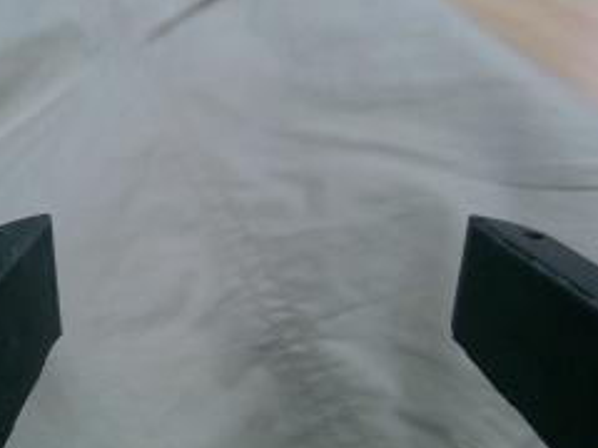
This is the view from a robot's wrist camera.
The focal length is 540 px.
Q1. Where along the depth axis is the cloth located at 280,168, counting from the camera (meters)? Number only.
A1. 0.186

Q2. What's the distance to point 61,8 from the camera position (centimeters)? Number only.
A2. 22.9

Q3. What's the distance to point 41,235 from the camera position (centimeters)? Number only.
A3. 8.0

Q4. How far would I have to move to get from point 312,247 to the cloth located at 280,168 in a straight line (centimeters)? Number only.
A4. 3.2

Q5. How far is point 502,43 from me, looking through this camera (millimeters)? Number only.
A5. 225

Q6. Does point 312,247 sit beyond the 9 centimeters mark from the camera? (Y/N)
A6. Y.

